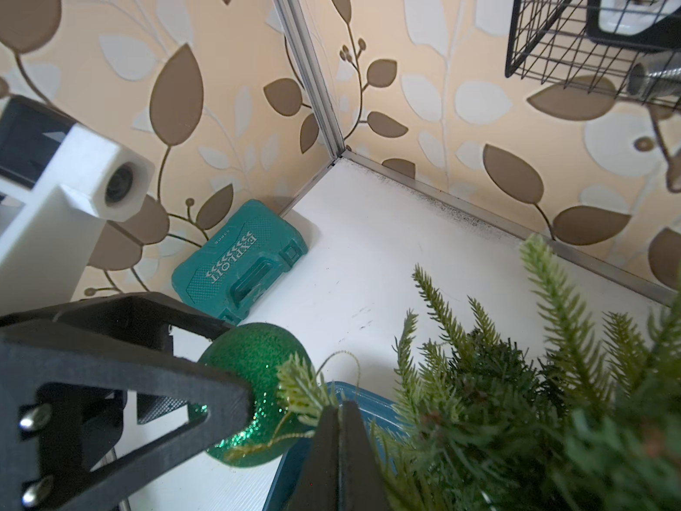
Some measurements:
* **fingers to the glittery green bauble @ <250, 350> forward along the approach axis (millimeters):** 30
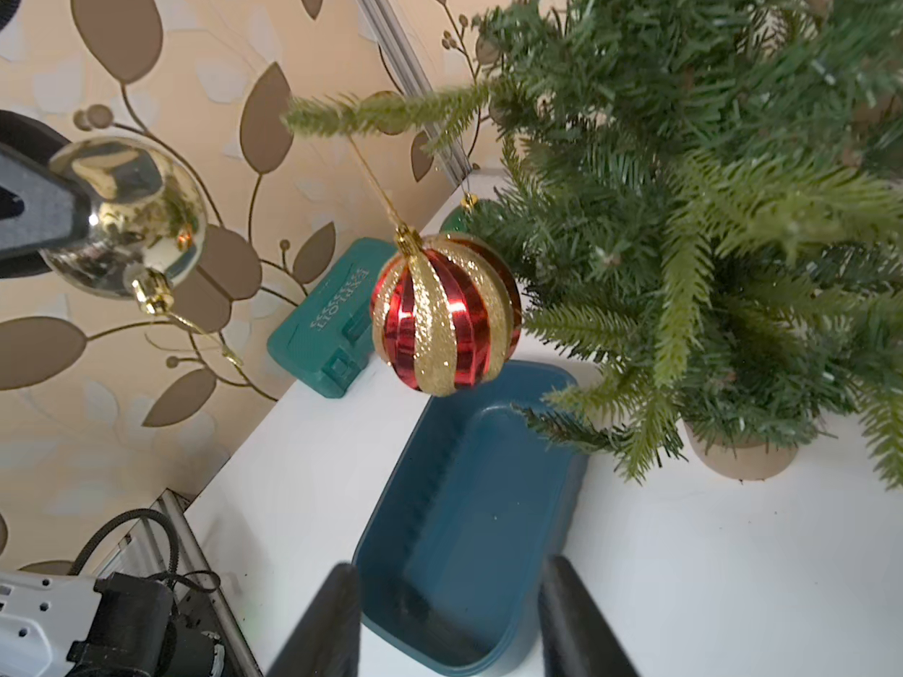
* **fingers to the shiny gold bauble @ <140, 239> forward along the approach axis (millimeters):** 99
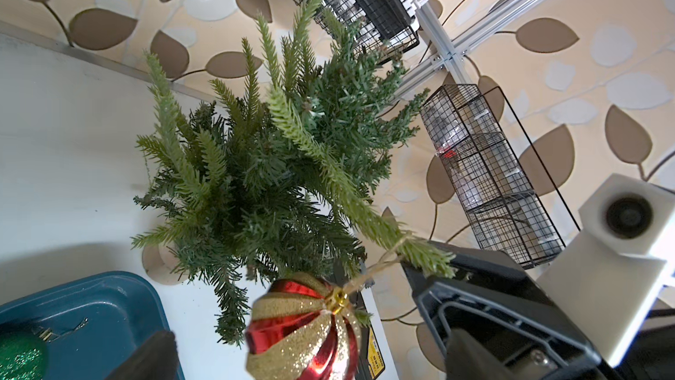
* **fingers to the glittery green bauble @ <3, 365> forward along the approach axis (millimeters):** 94
